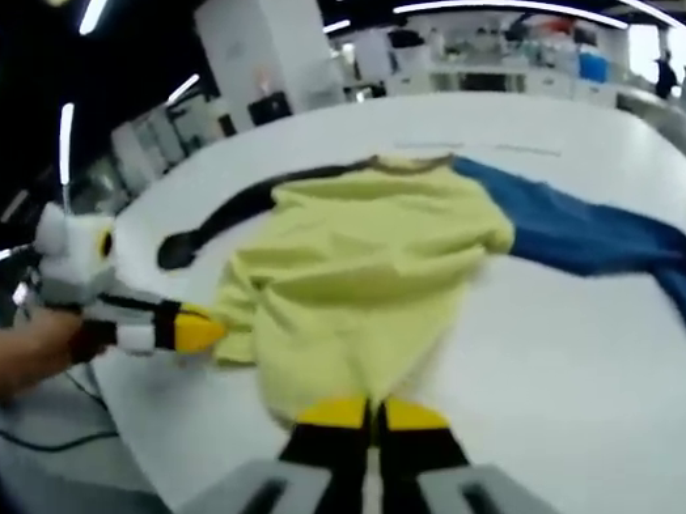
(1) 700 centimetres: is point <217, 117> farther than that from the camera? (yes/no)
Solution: no
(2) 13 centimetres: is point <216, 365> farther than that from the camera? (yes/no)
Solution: yes
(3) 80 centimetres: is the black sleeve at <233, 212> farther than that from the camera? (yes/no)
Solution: no
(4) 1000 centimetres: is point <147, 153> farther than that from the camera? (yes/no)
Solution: no
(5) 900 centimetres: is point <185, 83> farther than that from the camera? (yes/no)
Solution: no
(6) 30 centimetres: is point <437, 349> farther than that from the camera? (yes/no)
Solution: no
